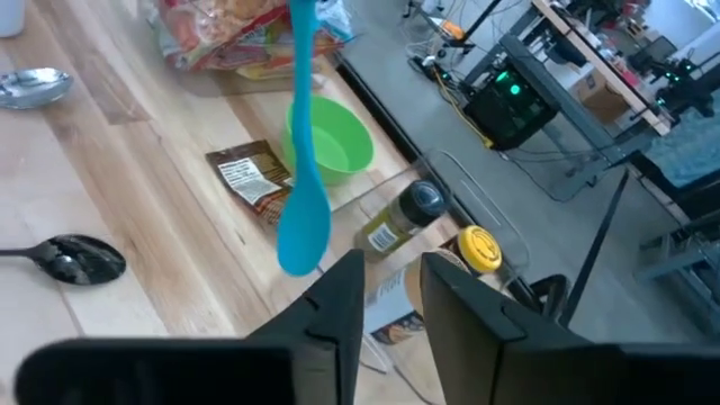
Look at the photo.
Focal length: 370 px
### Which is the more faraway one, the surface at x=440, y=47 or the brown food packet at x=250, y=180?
surface at x=440, y=47

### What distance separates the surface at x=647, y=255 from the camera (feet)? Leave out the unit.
10.5

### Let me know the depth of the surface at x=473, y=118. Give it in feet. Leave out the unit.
9.7

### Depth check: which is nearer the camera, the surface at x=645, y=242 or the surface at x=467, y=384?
surface at x=467, y=384

